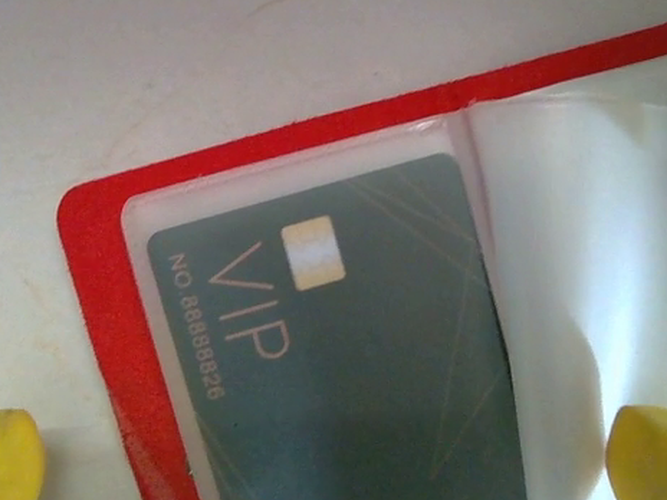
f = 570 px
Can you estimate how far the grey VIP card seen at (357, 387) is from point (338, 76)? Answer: 2.3 inches
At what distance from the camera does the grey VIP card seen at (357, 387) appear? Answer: 4.1 inches
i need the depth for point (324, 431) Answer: 4.1 inches
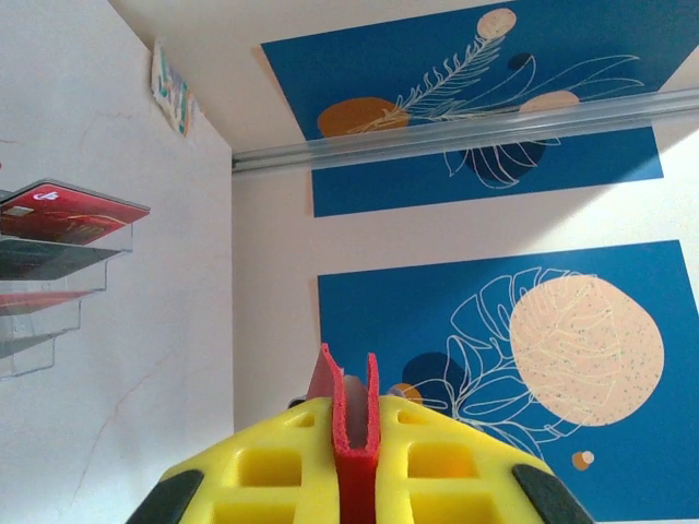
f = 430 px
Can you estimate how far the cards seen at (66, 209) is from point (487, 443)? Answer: 9.6 inches
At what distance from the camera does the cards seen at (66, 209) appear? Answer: 9.0 inches
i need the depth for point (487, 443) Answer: 2.7 inches
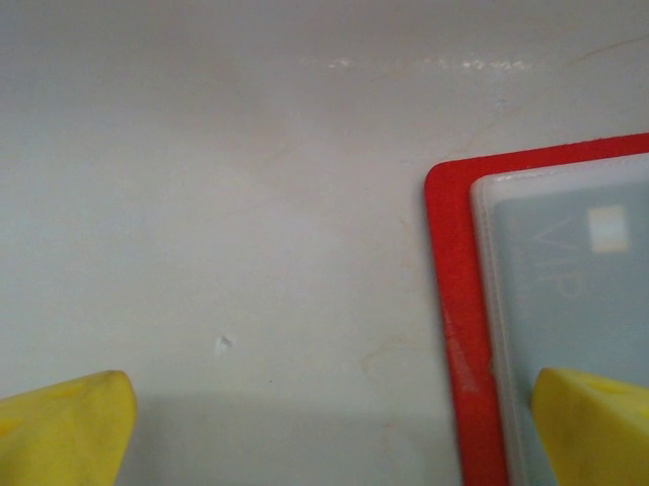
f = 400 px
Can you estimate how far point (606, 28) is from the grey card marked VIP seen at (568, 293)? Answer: 2.9 inches
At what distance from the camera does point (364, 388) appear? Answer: 4.3 inches
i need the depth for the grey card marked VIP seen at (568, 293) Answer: 4.2 inches
